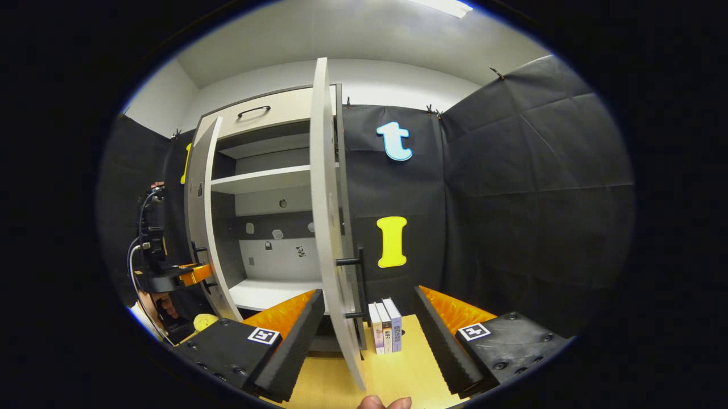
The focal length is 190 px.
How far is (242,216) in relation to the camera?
0.640 metres

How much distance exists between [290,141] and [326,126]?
16.93 inches

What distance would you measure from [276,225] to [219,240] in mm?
245

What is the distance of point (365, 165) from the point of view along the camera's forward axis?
2.820 feet

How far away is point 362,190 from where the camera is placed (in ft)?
2.790

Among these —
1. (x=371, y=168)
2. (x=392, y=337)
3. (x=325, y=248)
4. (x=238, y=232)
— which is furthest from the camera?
(x=371, y=168)

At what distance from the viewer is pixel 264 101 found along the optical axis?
38.7 cm

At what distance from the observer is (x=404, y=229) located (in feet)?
2.880

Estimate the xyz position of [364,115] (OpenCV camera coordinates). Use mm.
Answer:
(-5, -588, 882)

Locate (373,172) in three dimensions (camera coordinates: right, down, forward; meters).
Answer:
(0.040, -0.201, 0.863)

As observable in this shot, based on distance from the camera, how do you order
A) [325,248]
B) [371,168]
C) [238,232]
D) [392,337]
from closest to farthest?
[325,248] < [392,337] < [238,232] < [371,168]

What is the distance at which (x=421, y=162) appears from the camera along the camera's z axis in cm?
91.2

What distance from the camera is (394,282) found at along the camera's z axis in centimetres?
86.2

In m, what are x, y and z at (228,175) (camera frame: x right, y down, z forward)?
(-0.550, -0.155, 0.573)

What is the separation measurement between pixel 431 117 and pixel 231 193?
46.56 inches

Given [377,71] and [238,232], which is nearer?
[238,232]

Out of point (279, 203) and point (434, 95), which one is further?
point (434, 95)

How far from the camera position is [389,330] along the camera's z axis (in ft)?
1.489

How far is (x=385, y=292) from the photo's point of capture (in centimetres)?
85.4

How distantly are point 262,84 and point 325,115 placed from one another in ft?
4.450

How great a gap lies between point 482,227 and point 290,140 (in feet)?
2.860

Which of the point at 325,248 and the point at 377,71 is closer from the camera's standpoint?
the point at 325,248

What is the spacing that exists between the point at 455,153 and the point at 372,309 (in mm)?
931
